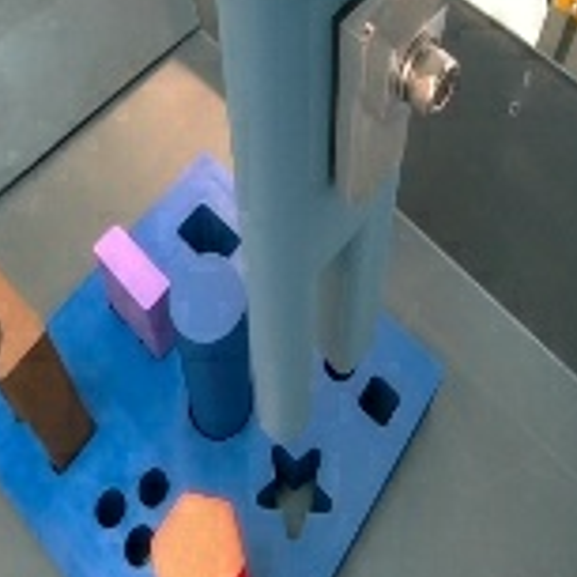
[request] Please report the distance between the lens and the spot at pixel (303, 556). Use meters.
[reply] Approx. 0.356 m.
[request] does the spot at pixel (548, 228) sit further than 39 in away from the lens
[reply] No.
